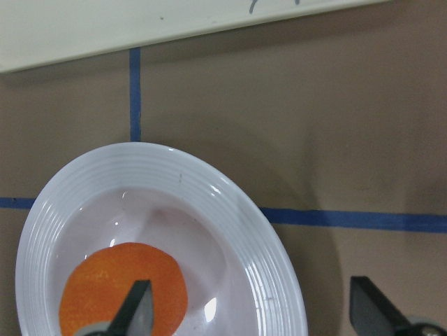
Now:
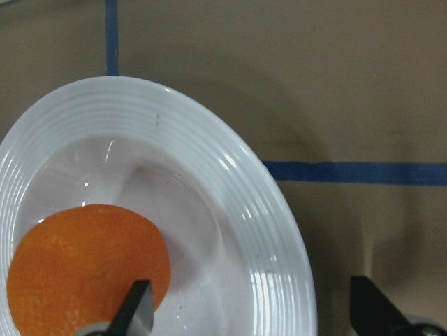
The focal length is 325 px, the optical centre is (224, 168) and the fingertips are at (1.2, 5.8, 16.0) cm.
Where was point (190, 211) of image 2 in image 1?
[203, 247]
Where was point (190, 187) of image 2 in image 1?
[204, 229]
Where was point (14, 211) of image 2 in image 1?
[50, 247]
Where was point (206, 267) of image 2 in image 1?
[217, 293]
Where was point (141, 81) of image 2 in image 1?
[166, 148]
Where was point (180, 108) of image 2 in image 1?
[199, 171]
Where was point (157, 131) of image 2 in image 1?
[179, 187]
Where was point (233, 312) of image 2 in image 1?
[240, 332]
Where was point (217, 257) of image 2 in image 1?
[226, 286]
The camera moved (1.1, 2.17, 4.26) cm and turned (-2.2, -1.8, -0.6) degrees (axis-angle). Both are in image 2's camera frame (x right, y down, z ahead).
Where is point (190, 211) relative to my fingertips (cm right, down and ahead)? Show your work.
Same point in image 1: (203, 247)
Lens distortion: small
Without the rotation = (203, 247) rotated by (2.2, 1.8, 0.6) degrees = (213, 234)
Parallax in x = 213 - 190 = 23 px
Pixels from centre = 213 - 224 = -11 px
Depth = (focal length * move right - pixels from centre * move ahead) / parallax = (325 * 1.1 - (-11) * 4.26) / 23 = (357.5 - (-46.86)) / 23 = 404.36 / 23 = 17.6 cm
Right of the camera = (x - centre x) * depth / focal length = (190 - 224) * 17.6 / 325 = -1.8 cm
Down from the camera = (y - centre y) * depth / focal length = (211 - 168) * 17.6 / 325 = 2.3 cm
Offset = (right, down, depth) - fingertips = (-1.8, 2.3, 17.6) - (1.2, 5.8, 16.0) = (-3.0, -3.5, 1.6) cm
Between the fingers? no
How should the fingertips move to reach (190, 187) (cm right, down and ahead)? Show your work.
Same point in image 1: (204, 229)
Lens distortion: small
Without the rotation = (204, 229) rotated by (2.2, 1.8, 0.6) degrees = (214, 216)
Parallax in y = 216 - 187 = 29 px
Pixels from centre = 216 - 168 = 48 px
Depth = (focal length * move down - pixels from centre * move ahead) / parallax = (325 * 2.17 - 48 * 4.26) / 29 = (705.25 - 204.48) / 29 = 500.77 / 29 = 17.3 cm
Right of the camera = (x - centre x) * depth / focal length = (190 - 224) * 17.3 / 325 = -1.8 cm
Down from the camera = (y - centre y) * depth / focal length = (187 - 168) * 17.3 / 325 = 1.0 cm
Offset = (right, down, depth) - fingertips = (-1.8, 1.0, 17.3) - (1.2, 5.8, 16.0) = (-3.0, -4.8, 1.3) cm
Between the fingers? no
